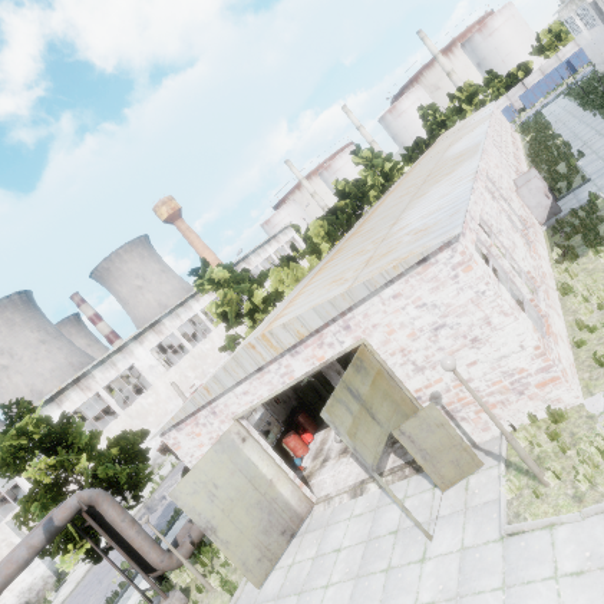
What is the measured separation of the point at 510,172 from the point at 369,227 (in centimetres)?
1077

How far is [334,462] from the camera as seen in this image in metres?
16.9

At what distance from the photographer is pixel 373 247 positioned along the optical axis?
14.0 metres

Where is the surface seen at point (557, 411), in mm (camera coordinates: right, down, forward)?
(5883, 2475, 10297)

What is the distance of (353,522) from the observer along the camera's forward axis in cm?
1328

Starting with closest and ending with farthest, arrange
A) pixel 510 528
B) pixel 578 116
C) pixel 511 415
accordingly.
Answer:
pixel 510 528, pixel 511 415, pixel 578 116

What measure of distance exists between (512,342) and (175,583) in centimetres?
1611

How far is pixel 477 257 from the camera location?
1026 cm

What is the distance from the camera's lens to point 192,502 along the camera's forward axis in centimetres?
1371

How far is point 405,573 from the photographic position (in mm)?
10334

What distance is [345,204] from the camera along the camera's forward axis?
2040 inches

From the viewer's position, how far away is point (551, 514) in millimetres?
8711

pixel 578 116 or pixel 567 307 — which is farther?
pixel 578 116

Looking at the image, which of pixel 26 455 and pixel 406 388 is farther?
pixel 26 455

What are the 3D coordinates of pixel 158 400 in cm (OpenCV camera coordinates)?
(-1245, 856, 4216)

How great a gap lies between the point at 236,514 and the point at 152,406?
29.5 metres

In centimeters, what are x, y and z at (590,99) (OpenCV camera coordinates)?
(2536, -1779, 3749)

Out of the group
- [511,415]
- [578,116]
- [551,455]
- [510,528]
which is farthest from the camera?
[578,116]

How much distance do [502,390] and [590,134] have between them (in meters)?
26.8

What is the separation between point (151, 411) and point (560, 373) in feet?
121

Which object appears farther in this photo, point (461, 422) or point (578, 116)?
point (578, 116)

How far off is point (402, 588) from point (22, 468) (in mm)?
14821

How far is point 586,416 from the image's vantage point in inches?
392
